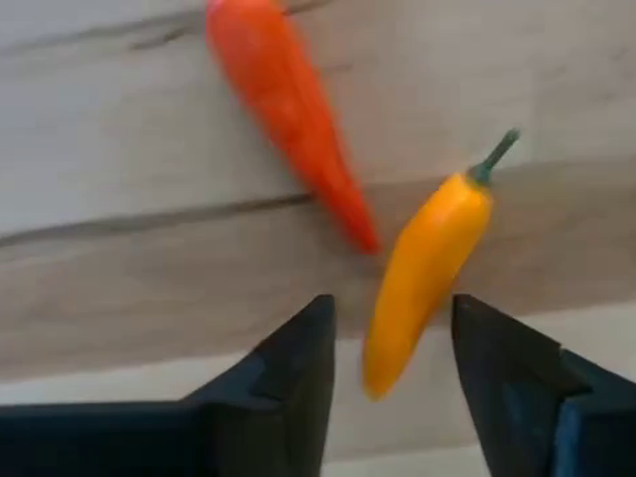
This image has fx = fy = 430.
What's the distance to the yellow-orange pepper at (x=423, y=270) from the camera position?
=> 8.8 cm
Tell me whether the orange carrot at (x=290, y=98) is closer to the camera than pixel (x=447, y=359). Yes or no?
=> yes
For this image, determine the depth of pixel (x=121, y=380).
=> 12.6 cm
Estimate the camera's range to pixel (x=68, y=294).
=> 11.1 cm
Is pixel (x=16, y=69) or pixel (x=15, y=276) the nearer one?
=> pixel (x=16, y=69)
